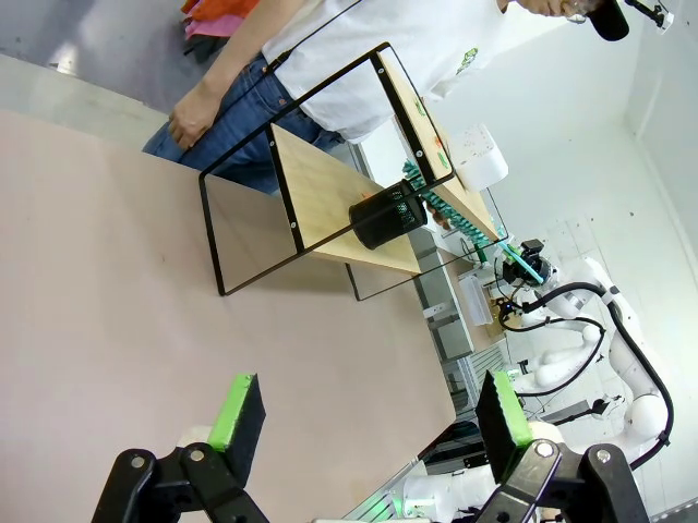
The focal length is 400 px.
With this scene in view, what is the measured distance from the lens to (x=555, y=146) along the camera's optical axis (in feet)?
11.268

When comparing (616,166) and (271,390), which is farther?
(616,166)

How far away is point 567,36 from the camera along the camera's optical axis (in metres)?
1.974

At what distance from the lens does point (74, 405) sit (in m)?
0.308

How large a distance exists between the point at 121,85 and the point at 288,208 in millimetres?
1344

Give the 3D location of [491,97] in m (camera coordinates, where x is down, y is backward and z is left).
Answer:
(-1.227, -2.546, -1.027)

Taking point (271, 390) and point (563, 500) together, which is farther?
point (271, 390)

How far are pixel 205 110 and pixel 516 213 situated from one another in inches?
144.73

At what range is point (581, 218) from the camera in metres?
3.352

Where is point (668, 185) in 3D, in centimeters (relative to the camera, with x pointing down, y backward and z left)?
(-76.3, -277.1, -298.0)

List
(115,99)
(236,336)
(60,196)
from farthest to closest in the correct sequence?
(115,99) > (236,336) > (60,196)

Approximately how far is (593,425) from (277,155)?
3791 millimetres

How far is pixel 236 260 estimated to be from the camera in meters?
0.603

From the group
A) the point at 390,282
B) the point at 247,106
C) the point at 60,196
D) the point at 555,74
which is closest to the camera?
the point at 60,196

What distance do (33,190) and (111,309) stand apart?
6.70 inches

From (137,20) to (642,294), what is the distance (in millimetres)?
4320

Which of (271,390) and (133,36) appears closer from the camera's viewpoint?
(271,390)

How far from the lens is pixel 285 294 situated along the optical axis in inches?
26.53

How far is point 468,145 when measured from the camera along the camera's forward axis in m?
0.527

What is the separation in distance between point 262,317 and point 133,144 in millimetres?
1087

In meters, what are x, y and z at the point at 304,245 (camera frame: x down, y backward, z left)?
(-0.026, -0.475, 0.053)

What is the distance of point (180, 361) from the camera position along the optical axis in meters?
0.446

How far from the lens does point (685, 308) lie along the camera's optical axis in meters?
2.699
